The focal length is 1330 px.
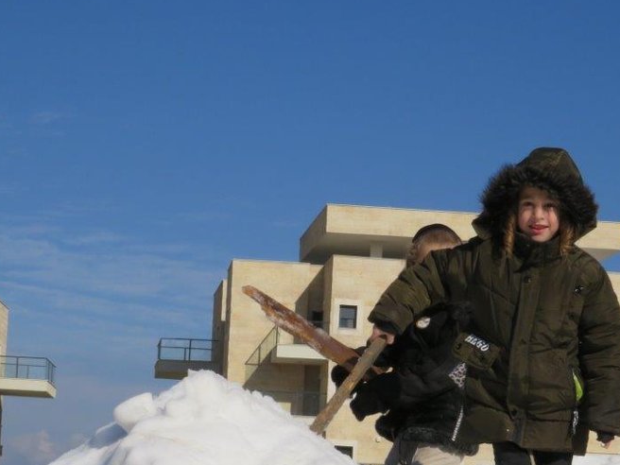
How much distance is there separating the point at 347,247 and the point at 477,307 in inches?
1537

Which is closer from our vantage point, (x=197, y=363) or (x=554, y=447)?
(x=554, y=447)

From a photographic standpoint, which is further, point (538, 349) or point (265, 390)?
point (265, 390)

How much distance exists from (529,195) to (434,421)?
3.33ft

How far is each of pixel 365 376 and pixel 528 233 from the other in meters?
0.99

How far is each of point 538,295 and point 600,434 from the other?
0.54 metres

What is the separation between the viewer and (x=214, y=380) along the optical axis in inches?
167

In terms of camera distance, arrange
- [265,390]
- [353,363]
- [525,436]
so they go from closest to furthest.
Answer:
[525,436], [353,363], [265,390]

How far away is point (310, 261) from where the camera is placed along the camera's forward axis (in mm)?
46051

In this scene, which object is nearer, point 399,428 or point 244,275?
point 399,428

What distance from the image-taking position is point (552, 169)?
483 cm

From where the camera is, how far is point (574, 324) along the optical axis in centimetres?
473

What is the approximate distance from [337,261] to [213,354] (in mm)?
6611

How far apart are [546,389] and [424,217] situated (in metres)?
37.6

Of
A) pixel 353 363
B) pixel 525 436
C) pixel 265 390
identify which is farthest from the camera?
pixel 265 390

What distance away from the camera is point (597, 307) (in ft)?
15.6

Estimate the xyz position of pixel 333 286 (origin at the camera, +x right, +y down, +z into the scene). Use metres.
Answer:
(0.68, 1.59, 38.94)

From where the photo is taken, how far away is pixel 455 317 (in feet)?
16.3

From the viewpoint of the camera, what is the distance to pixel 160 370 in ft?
144

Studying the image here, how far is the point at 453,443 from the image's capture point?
5.14m

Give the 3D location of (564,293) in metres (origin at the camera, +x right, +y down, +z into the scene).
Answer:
(0.91, 0.22, 4.73)

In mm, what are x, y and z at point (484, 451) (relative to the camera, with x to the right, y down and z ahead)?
(4938, 6192, 37392)

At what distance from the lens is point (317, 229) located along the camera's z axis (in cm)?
4410
